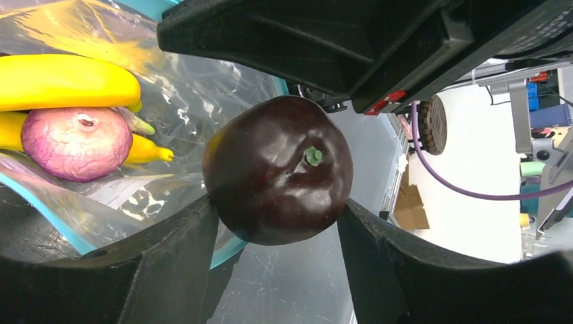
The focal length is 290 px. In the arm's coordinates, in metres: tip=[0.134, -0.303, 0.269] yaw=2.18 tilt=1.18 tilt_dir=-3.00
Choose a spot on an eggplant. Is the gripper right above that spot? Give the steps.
Eggplant: at (279, 171)
Going straight down, the gripper lands at: (108, 195)
Gap right in the image ≈ -0.029 m, after correcting for the viewing angle (in raw pixels, the point is right of the landing spot)
Gap up in the image ≈ 0.011 m
Image right, in the arm's axes = (cos(yaw), sin(yaw)) = (cos(2.18), sin(2.18)) = (-0.572, 0.820)
Image up, in the arm's axes = (-sin(yaw), cos(yaw)) = (-0.820, -0.572)
Move = gap right * image right + gap up * image up = -0.029 * (-0.572, 0.820) + 0.011 * (-0.820, -0.572) = (0.008, -0.030) m
Goal = tip + move = (0.134, -0.303) + (0.008, -0.030) = (0.142, -0.333) m
Length of the move = sqrt(0.008^2 + (-0.030)^2) = 0.031 m
Lined up (within 0.02 m)? 0.031 >= 0.02, so no
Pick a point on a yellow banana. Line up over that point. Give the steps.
Yellow banana: at (48, 80)
Going straight down, the gripper lands at: (108, 195)
Gap right in the image ≈ -0.074 m
Gap up in the image ≈ 0.085 m
Image right, in the arm's axes = (cos(yaw), sin(yaw)) = (cos(2.18), sin(2.18)) = (-0.572, 0.820)
Image up, in the arm's axes = (-sin(yaw), cos(yaw)) = (-0.820, -0.572)
Move = gap right * image right + gap up * image up = -0.074 * (-0.572, 0.820) + 0.085 * (-0.820, -0.572) = (-0.027, -0.109) m
Goal = tip + move = (0.134, -0.303) + (-0.027, -0.109) = (0.107, -0.412) m
Length of the move = sqrt((-0.027)^2 + (-0.109)^2) = 0.112 m
Already lined up (within 0.02 m)? 0.112 >= 0.02, so no
